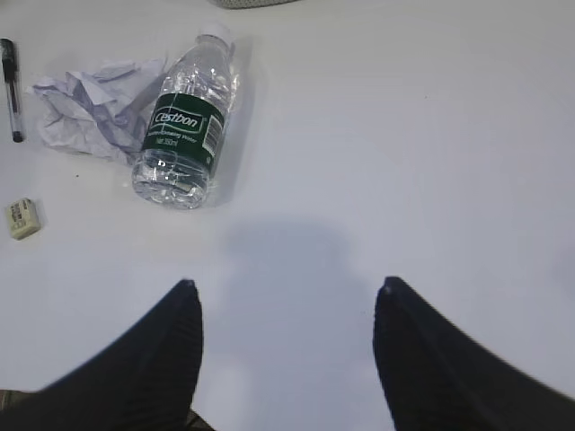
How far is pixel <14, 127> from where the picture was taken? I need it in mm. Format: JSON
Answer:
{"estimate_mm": 455}
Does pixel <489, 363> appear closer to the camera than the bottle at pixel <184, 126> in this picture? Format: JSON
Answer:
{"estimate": true}
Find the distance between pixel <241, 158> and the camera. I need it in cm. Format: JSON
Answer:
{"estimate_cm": 39.8}
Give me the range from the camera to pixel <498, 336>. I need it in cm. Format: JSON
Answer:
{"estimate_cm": 30.5}
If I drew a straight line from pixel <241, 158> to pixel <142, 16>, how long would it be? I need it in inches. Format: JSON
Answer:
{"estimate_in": 8.9}
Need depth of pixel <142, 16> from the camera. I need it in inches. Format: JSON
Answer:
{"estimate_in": 19.4}
